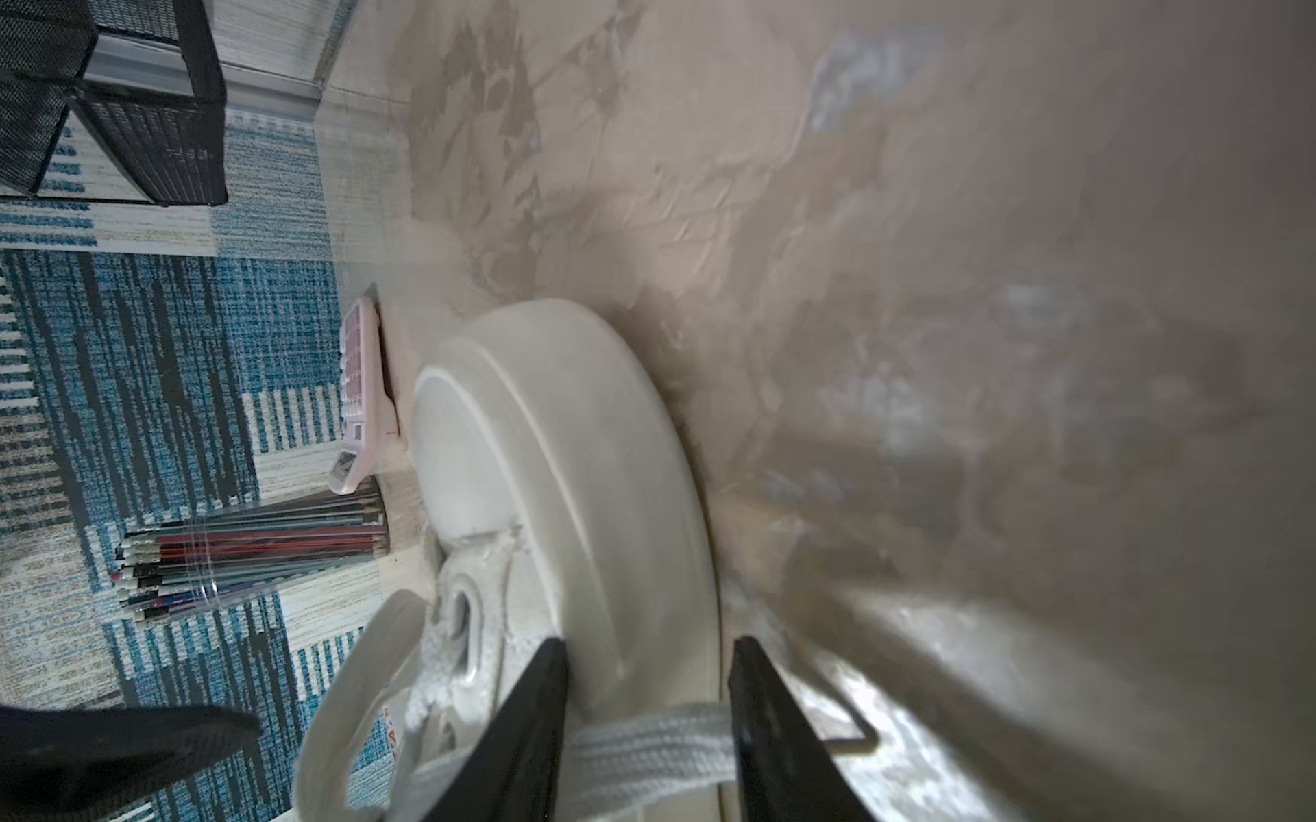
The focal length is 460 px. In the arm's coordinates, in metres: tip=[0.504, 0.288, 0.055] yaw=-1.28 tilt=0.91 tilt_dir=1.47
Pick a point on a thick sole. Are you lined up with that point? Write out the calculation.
Thick sole: at (569, 440)
Where the gripper would land, going straight down: (674, 651)
Error right in the picture ≈ -0.021 m
Error up in the picture ≈ 0.042 m
Picture right, in the arm's axes = (cos(yaw), sin(yaw)) = (cos(-1.28), sin(-1.28)) = (0.287, -0.958)
Picture up, in the arm's axes = (-sin(yaw), cos(yaw)) = (0.958, 0.287)
Move = error right × picture right + error up × picture up = -0.021 × (0.287, -0.958) + 0.042 × (0.958, 0.287) = (0.034, 0.032) m
Goal = tip + move = (0.504, 0.288) + (0.034, 0.032) = (0.538, 0.320) m
Distance to move = √(0.034² + 0.032²) = 0.047 m
Lined up (within 0.02 m)? 0.047 ≥ 0.02, so no
